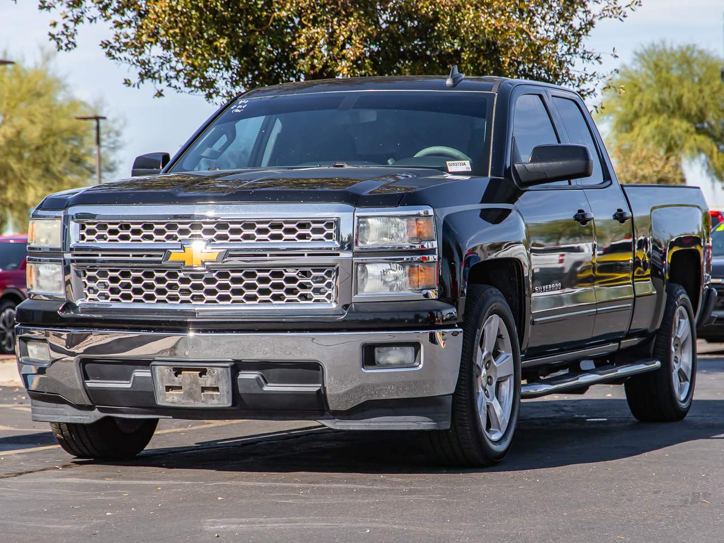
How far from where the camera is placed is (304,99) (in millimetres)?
7520

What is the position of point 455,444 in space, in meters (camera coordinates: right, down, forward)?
(0.44, 0.82, 6.12)

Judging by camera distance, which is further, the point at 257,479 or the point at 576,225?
the point at 576,225

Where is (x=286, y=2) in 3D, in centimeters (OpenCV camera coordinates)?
(-86, -308, 1485)

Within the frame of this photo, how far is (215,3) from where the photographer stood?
14891 millimetres

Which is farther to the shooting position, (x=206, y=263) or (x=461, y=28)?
(x=461, y=28)

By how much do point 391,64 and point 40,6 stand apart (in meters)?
4.55

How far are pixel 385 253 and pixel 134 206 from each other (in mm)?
1213

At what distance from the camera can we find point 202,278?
230 inches

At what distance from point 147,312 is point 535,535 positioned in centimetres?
212

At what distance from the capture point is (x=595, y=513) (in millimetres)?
5199

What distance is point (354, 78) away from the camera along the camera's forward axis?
7805 millimetres

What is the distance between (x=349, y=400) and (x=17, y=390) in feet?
22.0

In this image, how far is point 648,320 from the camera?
8.48m

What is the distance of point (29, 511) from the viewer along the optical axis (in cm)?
538

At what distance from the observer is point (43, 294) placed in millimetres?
6246

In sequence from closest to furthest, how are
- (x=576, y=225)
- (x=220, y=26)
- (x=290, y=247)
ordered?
(x=290, y=247), (x=576, y=225), (x=220, y=26)

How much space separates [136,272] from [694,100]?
56.8 m

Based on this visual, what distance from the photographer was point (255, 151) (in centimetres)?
732

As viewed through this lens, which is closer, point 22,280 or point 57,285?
point 57,285

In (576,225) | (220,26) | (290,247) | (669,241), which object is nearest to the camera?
(290,247)

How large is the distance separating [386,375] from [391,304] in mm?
312

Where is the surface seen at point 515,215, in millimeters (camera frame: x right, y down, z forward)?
(782, -287, 6605)
